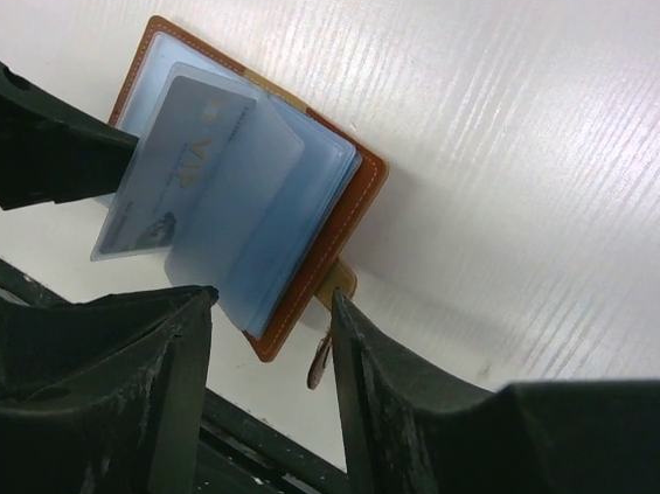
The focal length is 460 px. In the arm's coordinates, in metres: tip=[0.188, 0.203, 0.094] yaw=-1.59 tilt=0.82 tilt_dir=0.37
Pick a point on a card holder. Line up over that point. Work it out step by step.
Card holder: pixel (321, 272)
Spot straight below the gripper: (331, 272)
Offset right in the picture ≈ -0.003 m
Offset up in the picture ≈ 0.000 m
Picture right, in the arm's axes = (cos(yaw), sin(yaw)) = (cos(-1.59), sin(-1.59)) = (-0.019, -1.000)
Picture up, in the arm's axes = (-sin(yaw), cos(yaw)) = (1.000, -0.019)
Move = offset right · picture right + offset up · picture up = -0.003 · (-0.019, -1.000) + 0.000 · (1.000, -0.019) = (0.000, 0.003) m
Target = tip + move = (0.188, 0.203) + (0.000, 0.003) = (0.188, 0.206) m
Distance to move = √(0.000² + 0.003²) = 0.003 m
Lined up to begin with (within 0.02 m)? 0.003 < 0.02, so yes
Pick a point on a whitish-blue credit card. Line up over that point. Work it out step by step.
Whitish-blue credit card: pixel (199, 115)
Spot straight below the gripper: (331, 272)
Offset right in the picture ≈ -0.048 m
Offset up in the picture ≈ 0.069 m
Picture right, in the arm's axes = (cos(yaw), sin(yaw)) = (cos(-1.59), sin(-1.59)) = (-0.019, -1.000)
Picture up, in the arm's axes = (-sin(yaw), cos(yaw)) = (1.000, -0.019)
Move = offset right · picture right + offset up · picture up = -0.048 · (-0.019, -1.000) + 0.069 · (1.000, -0.019) = (0.070, 0.047) m
Target = tip + move = (0.188, 0.203) + (0.070, 0.047) = (0.258, 0.250) m
Distance to move = √(0.070² + 0.047²) = 0.084 m
Lined up to begin with (within 0.02 m)? 0.084 ≥ 0.02, so no
